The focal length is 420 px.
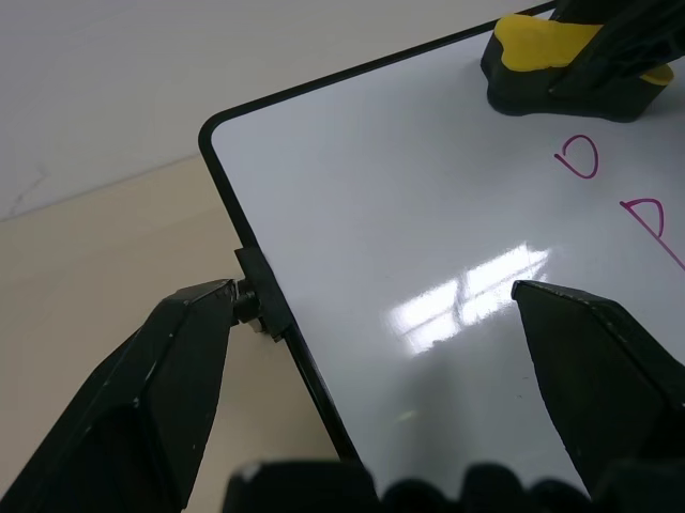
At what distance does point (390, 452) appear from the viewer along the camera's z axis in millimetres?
127

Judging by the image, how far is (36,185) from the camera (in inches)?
15.12

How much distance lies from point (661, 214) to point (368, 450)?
143 millimetres

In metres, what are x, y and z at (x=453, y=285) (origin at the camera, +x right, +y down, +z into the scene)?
(0.038, 0.010, 0.147)

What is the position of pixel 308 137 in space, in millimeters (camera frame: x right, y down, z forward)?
(-14, -49, 170)

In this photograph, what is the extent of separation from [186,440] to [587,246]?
0.148 m

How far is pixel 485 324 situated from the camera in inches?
5.60

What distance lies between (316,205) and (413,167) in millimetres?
42

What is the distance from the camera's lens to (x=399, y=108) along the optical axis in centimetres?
17.7

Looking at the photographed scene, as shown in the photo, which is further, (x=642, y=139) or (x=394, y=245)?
(x=642, y=139)

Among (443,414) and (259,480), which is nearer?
(259,480)

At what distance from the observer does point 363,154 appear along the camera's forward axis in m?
0.167

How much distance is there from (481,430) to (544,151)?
0.371ft

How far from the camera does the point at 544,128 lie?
0.577 feet

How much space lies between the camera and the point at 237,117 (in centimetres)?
17.2

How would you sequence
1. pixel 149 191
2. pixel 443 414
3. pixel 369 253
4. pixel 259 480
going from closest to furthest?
1. pixel 259 480
2. pixel 443 414
3. pixel 369 253
4. pixel 149 191

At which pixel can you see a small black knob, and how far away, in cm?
[257,304], 13.8 cm

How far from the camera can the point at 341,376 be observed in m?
0.135
